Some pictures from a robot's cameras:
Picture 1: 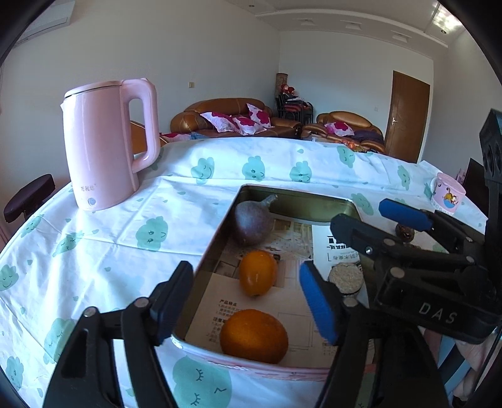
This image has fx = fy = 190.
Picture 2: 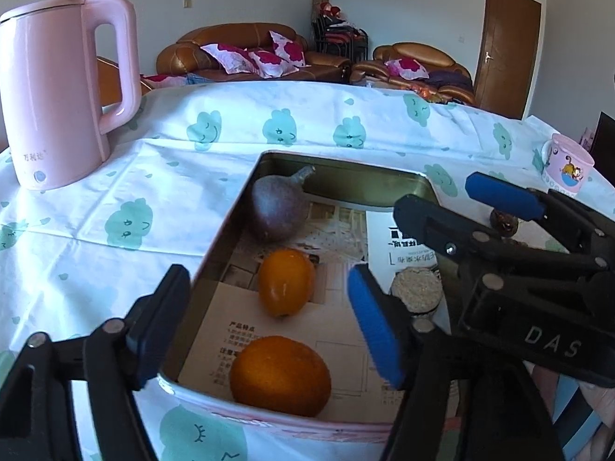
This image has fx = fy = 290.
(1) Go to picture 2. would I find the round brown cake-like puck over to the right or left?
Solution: Right
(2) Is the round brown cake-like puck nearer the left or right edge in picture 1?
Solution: Right
